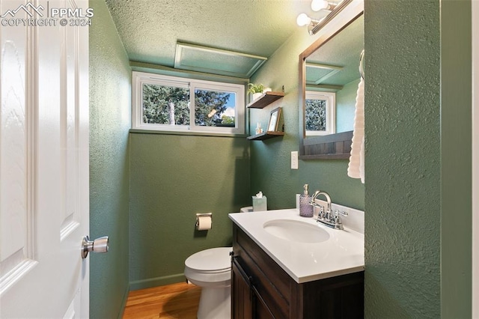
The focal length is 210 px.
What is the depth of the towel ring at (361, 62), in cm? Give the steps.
Edges: (362, 50), (362, 78)
Actual span ≈ 11.8 cm
Span in the image = 78 - 50 = 28 px
Distance = focal length * actual span / span in the image = 210 * 11.8 / 28 = 88.5 cm
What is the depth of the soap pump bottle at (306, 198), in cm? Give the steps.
Edges: (306, 184), (306, 217)
Actual span ≈ 20.3 cm
Span in the image = 217 - 184 = 33 px
Distance = focal length * actual span / span in the image = 210 * 20.3 / 33 = 129.2 cm
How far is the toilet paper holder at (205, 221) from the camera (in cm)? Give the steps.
Edges: (203, 213), (203, 230)
Actual span ≈ 18.1 cm
Span in the image = 230 - 213 = 17 px
Distance = focal length * actual span / span in the image = 210 * 18.1 / 17 = 223.6 cm
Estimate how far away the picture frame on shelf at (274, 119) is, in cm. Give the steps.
Edges: (277, 107), (273, 131)
Actual span ≈ 20.4 cm
Span in the image = sqrt((277 - 273)^2 + (131 - 107)^2) = 24 px
Distance = focal length * actual span / span in the image = 210 * 20.4 / 24 = 178.5 cm
